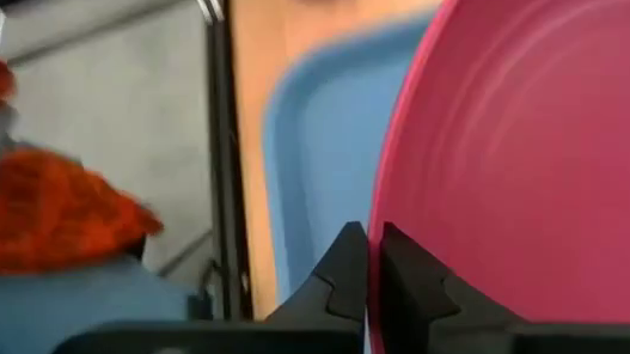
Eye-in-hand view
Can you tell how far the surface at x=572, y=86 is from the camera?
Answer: Maybe 11.4 cm.
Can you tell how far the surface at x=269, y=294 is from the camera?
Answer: Maybe 27.2 cm.
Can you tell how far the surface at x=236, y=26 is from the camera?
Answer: Maybe 36.3 cm.
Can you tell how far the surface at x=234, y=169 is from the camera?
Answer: Maybe 31.3 cm.
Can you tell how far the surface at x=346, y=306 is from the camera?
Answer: Maybe 6.1 cm.
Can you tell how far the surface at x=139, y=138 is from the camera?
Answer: Maybe 138.0 cm.
